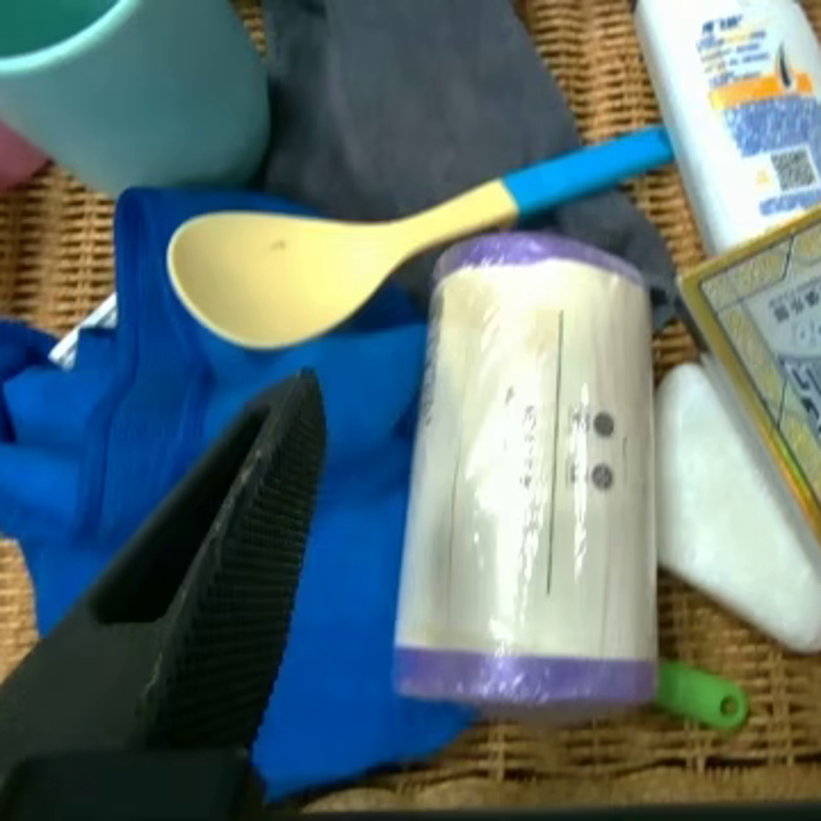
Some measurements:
Along its longest axis, how long is the purple-topped roll located at (527, 589), in cm? Format: JSON -> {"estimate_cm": 11.7}
